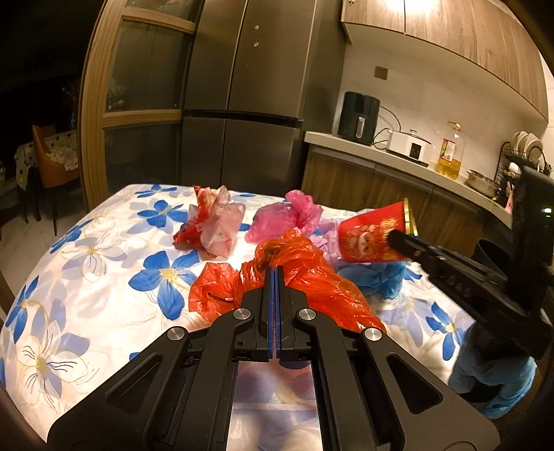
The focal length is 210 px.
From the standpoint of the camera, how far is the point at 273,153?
0.878 meters

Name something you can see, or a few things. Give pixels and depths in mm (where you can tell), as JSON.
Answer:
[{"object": "flowered tablecloth", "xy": [103, 263], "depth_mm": 196}, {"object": "red plastic bag", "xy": [294, 277], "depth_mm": 134}, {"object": "pink bag", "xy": [284, 221], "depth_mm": 284}, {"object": "cup", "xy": [369, 236], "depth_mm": 198}, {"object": "clear pinkish bag", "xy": [214, 225]}]

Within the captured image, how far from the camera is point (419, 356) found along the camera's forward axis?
0.532 ft

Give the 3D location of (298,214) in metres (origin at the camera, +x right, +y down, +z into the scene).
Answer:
(0.033, -0.009, 0.284)

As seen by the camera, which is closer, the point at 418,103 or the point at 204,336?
the point at 204,336

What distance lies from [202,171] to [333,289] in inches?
43.50

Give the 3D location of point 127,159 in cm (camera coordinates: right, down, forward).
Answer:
(-79.1, -32.8, 89.7)

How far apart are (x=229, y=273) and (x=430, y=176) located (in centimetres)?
91.8

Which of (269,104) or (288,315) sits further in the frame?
(269,104)

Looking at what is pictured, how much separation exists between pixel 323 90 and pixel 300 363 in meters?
1.139

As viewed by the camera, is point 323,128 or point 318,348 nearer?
point 318,348

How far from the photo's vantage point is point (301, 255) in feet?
0.458

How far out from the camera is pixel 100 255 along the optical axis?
20.7 centimetres

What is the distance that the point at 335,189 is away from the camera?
94.8 cm

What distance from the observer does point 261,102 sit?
0.810 metres

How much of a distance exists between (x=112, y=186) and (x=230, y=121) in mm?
707

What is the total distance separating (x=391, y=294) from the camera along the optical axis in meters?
0.239

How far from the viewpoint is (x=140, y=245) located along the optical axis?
248mm
